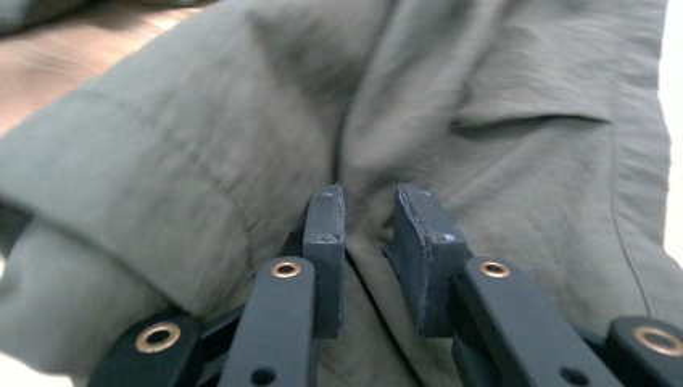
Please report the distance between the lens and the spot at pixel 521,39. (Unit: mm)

168 mm.

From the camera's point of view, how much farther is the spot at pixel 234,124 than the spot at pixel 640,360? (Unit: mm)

28 mm.

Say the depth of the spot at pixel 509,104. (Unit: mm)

141 mm.

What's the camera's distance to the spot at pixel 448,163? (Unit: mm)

127 mm.

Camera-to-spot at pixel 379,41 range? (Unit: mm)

110 mm.

